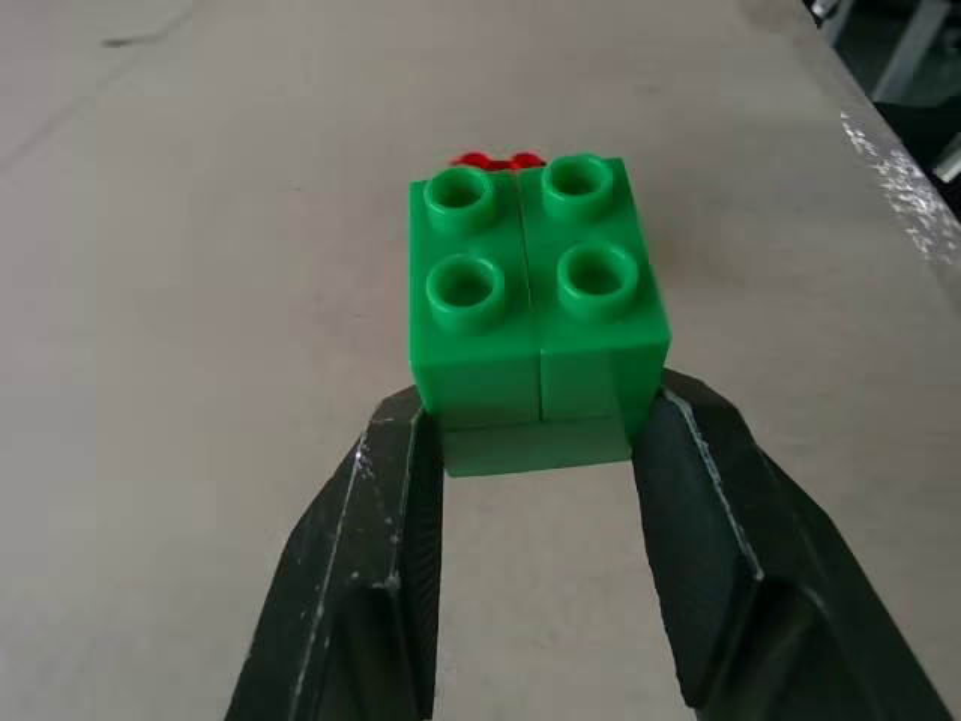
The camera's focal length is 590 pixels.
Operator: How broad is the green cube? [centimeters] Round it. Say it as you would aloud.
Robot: three centimetres
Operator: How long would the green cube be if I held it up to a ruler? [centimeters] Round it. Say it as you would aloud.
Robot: five centimetres
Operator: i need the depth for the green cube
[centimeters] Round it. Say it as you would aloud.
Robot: eight centimetres
